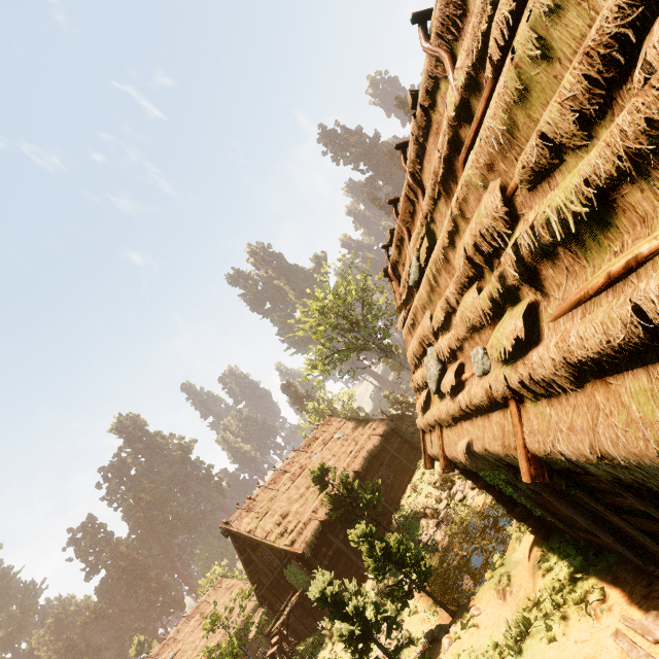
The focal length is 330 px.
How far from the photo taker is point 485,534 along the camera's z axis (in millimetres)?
12805

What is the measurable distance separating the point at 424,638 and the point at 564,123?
534 inches

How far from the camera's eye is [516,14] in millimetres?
3186

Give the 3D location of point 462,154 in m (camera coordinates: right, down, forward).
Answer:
(1.88, -2.46, 4.65)

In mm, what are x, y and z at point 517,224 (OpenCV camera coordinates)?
(2112, -1175, 3703)

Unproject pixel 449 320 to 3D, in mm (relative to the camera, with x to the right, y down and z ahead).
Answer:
(2337, -170, 6418)

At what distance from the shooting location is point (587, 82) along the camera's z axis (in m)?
2.54

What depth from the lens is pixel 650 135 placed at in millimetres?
2027

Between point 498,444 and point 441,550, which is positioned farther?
point 441,550

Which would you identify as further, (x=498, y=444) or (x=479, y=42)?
(x=498, y=444)

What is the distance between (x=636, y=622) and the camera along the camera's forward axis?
5.21 m

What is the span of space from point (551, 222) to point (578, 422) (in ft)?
6.10

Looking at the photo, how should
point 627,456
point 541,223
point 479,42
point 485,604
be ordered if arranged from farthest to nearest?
1. point 485,604
2. point 479,42
3. point 541,223
4. point 627,456

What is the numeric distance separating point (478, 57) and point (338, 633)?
39.9ft

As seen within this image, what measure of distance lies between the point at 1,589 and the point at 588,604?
114 m

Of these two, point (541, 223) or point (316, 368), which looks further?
point (316, 368)

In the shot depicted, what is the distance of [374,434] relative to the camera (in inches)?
984

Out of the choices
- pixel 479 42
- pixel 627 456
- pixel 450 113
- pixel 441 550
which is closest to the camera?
pixel 627 456

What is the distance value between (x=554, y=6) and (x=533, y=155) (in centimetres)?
105

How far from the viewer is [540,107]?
3027 mm

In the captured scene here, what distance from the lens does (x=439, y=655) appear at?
8.91 m

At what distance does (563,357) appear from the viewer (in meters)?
3.02

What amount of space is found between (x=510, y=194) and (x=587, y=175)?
1334 millimetres
